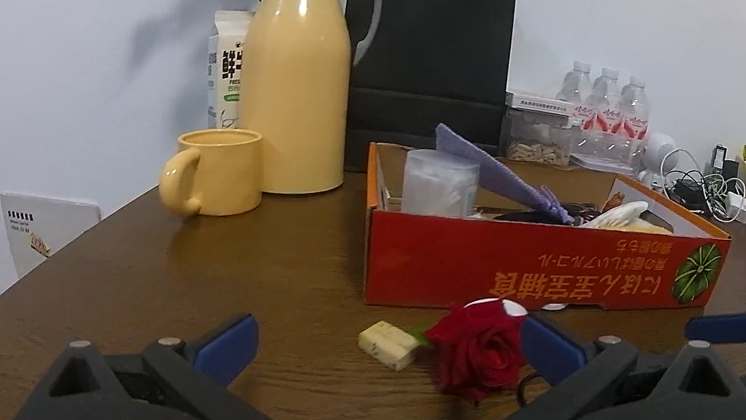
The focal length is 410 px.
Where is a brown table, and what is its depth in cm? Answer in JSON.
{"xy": [172, 277], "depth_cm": 28.6}
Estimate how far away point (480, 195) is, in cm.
49.2
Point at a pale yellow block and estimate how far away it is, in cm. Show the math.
Pixel: (388, 344)
Edges: (362, 331), (415, 357)
Size in the image = √((415 - 362)² + (357 - 331)²) = 59 px
True size ≈ 3.4 cm
Distance from the camera = focal length × true size / size in the image = 410 × 3.4 / 59 = 23.6 cm
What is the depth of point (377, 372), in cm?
21.7
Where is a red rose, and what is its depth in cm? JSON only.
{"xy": [476, 357], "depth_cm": 18.7}
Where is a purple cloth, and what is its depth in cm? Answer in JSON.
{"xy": [498, 172], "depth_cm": 34.2}
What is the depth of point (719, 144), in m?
0.706
